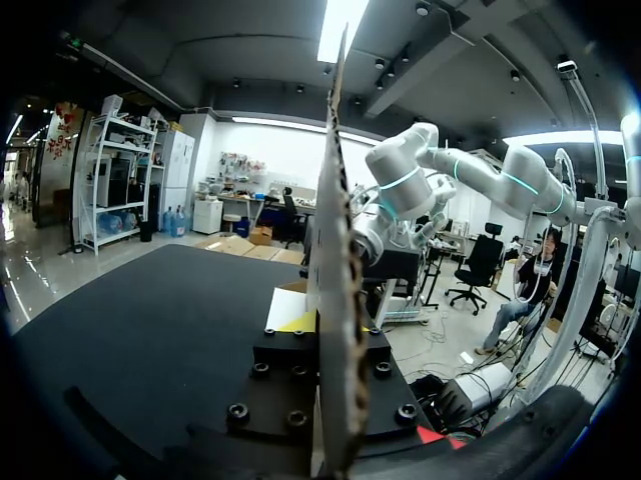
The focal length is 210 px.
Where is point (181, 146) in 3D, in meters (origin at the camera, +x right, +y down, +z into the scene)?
(-2.796, -1.750, 3.259)

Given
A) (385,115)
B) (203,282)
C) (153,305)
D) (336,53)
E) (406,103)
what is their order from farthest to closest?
(385,115) > (406,103) > (336,53) > (203,282) > (153,305)

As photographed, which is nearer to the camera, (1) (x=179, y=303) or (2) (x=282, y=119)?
(1) (x=179, y=303)

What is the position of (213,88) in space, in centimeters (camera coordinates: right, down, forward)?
(-257.9, -347.0, 363.9)

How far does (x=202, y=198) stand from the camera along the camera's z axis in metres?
3.760

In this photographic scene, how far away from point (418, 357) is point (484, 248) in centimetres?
199.2

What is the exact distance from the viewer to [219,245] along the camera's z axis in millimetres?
1475

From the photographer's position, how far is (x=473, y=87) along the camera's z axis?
6.910 ft

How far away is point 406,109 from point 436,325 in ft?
14.276

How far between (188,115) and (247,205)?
2.771 meters

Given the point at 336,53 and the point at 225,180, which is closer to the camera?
the point at 336,53

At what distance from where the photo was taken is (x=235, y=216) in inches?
155.22

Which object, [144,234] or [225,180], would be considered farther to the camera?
[225,180]

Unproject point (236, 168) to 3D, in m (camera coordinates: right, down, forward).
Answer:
(-2.050, -1.581, 4.607)

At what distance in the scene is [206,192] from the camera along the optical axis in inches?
160.21

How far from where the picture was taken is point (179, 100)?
10.376 feet

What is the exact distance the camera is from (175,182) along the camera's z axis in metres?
3.337

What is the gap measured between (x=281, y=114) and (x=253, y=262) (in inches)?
173.54

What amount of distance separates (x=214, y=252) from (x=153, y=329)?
45.9 cm

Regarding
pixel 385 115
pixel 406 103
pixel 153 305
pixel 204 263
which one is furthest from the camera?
pixel 385 115

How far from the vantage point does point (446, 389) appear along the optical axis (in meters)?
0.689

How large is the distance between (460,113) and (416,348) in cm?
433.6

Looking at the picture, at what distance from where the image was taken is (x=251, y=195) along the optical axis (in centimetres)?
440.3
